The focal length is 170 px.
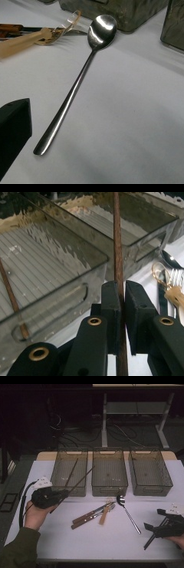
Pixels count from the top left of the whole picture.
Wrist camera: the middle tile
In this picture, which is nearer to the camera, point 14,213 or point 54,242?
point 54,242

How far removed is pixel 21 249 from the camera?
0.996 feet

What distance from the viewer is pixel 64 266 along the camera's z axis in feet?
0.93

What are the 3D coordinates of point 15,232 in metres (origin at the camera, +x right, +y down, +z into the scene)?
(-0.149, -0.102, 0.339)

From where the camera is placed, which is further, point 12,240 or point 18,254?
point 12,240

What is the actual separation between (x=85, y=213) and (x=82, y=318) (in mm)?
294

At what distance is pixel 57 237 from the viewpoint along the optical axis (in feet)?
0.84

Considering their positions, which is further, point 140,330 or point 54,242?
point 54,242

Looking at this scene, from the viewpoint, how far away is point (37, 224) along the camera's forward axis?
0.28 metres

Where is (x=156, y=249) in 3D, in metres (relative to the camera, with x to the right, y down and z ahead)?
(0.114, -0.061, 0.284)

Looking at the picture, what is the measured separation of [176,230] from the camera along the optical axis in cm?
33.1

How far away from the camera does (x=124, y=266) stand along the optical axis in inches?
9.21

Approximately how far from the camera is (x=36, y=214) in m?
0.27

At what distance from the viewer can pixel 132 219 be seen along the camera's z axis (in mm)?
352

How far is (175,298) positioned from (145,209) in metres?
0.18

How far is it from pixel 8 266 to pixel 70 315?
0.479 feet

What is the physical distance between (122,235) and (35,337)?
0.902 feet
